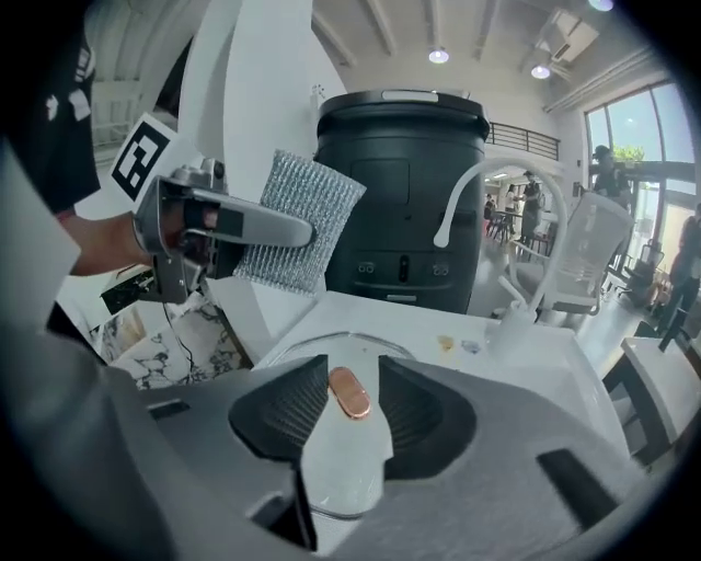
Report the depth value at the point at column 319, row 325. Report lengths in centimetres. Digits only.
36.2
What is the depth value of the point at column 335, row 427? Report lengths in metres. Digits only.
0.204
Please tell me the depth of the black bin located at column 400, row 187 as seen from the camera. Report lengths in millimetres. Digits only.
399
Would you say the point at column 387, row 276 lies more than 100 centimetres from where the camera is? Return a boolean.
False
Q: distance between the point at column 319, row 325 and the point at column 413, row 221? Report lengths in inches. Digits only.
14.4
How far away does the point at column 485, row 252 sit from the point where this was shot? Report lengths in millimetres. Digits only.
2569
